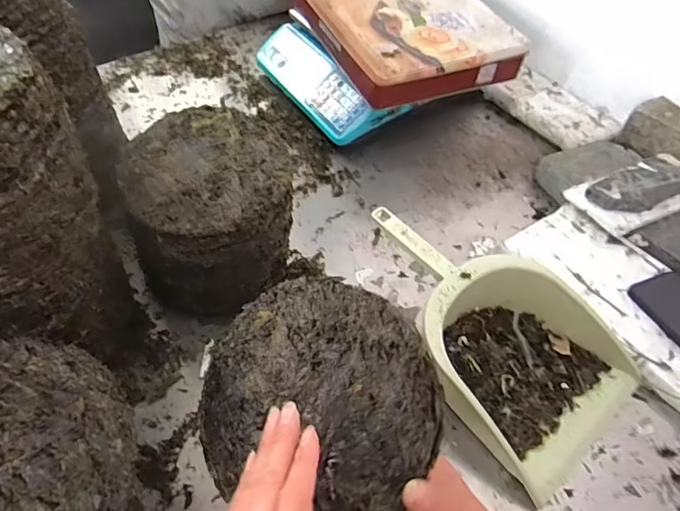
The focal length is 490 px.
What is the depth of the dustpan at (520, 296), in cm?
60.5
